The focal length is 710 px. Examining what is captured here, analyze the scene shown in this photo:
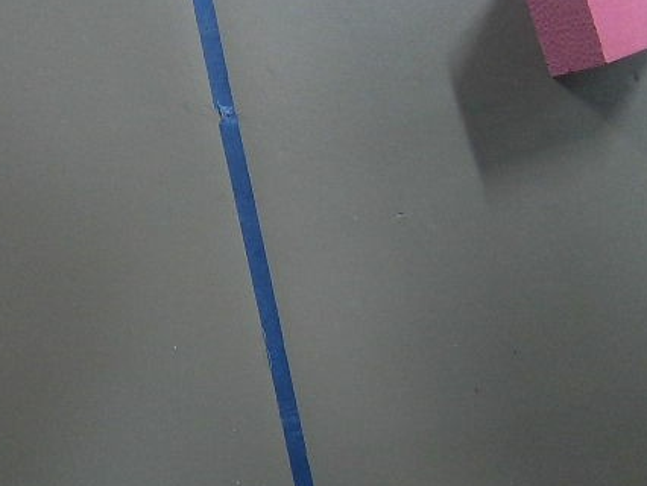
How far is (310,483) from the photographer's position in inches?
15.08

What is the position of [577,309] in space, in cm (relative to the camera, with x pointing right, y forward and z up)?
(13.2, 38.2, -3.4)

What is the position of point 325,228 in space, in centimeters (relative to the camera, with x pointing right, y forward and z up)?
(0.1, 36.5, 0.7)

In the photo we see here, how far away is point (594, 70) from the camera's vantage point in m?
0.365

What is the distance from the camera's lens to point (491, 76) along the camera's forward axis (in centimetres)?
36.2

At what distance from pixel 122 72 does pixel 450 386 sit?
235 millimetres

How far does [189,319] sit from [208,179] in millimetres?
74

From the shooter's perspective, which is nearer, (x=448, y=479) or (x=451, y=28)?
(x=451, y=28)

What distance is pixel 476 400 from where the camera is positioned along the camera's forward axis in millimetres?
384

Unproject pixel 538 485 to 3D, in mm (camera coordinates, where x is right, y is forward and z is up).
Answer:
(114, 393, -129)

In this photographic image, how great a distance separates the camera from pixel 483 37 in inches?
14.12

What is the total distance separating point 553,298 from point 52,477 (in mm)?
281

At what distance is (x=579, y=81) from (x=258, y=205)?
0.174 m

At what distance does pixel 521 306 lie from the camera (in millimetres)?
379

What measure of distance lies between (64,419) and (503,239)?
0.248 metres

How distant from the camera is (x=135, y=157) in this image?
353mm

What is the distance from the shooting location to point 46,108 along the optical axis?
345mm

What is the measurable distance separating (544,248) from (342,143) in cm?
11.8

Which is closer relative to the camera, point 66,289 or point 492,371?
point 66,289

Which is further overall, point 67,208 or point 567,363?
point 567,363

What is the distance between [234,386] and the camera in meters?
0.373
